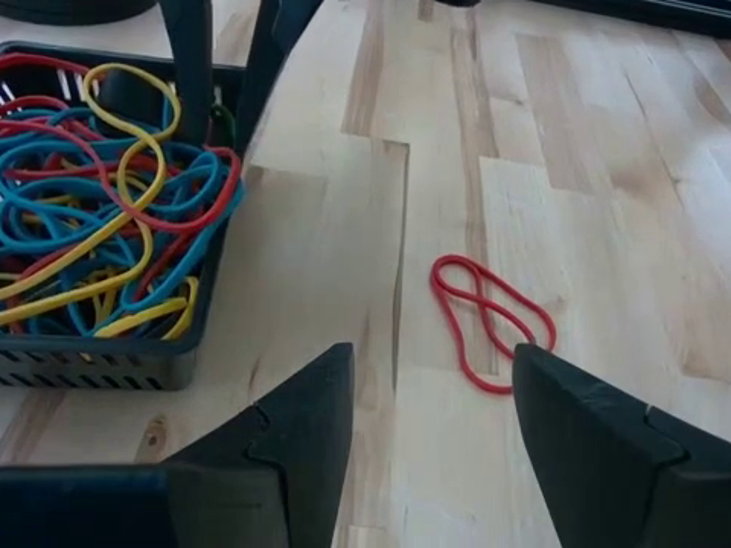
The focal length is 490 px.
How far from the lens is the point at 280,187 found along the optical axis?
265 mm

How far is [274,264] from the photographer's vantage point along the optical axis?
0.231 m

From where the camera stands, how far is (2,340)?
0.482 ft

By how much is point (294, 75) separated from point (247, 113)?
0.183 m

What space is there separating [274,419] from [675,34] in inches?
22.93

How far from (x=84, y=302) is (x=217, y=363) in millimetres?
53

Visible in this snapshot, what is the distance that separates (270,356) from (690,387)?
18.6 centimetres

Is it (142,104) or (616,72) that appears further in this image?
(616,72)

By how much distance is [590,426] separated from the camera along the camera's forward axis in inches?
2.82

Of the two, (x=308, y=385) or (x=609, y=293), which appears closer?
(x=308, y=385)

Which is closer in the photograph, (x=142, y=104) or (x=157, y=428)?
(x=157, y=428)

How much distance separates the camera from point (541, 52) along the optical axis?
411mm

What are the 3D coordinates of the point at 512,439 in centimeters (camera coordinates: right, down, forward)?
(5.7, 6.4, 18.9)

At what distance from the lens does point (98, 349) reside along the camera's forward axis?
0.485 feet

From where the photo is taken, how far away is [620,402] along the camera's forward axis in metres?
0.074

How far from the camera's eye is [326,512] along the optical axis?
8.0 cm

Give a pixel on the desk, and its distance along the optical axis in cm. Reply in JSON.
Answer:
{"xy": [631, 183], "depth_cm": 30.7}

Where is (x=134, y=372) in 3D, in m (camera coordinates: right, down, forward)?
(-0.076, 0.032, 0.165)
